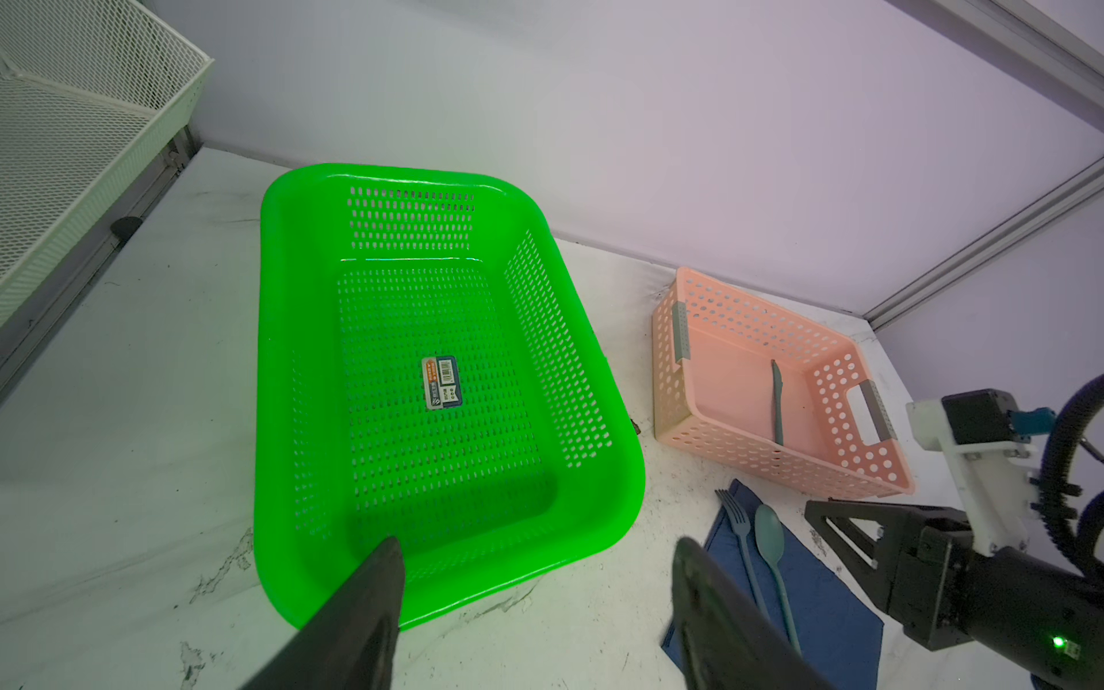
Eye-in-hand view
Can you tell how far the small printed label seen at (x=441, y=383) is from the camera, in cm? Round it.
It's about 40 centimeters away.
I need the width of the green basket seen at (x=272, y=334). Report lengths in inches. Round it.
Maybe 11 inches.
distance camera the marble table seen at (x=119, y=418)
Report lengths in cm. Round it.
It's 30 centimeters away.
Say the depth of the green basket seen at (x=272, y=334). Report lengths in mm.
Roughly 272 millimeters from the viewpoint.
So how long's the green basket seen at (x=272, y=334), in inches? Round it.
I'd put the green basket seen at (x=272, y=334) at 15 inches.
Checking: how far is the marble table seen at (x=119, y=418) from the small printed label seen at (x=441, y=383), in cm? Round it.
Estimated: 24 centimeters.
